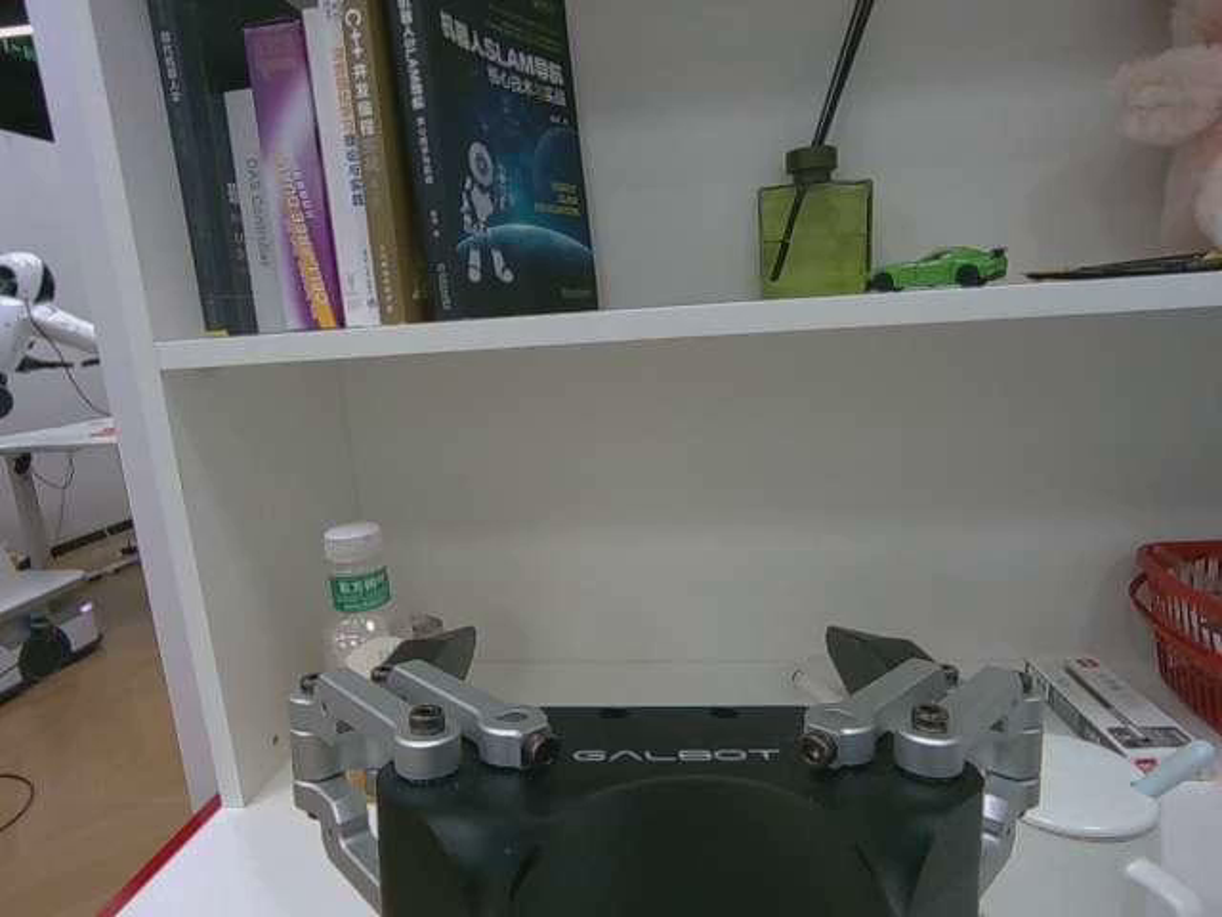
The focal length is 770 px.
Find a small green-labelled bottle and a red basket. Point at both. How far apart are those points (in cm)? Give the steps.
Small green-labelled bottle: at (816, 220), depth ≈ 62.1 cm
Red basket: at (1177, 587), depth ≈ 59.1 cm
Difference in the image plane ≈ 39.5 cm
Depth difference = 62.1 - 59.1 = 3.0 cm
Total distance = √(difference in the image plane² + depth difference²) = √(39.5² + 3.0²) = 39.6 cm
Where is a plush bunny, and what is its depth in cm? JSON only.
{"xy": [1173, 90], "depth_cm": 51.0}
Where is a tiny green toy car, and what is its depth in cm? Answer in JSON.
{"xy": [948, 266], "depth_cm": 45.3}
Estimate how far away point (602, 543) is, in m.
0.745
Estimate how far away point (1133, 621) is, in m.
0.701
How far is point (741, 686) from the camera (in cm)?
71.2
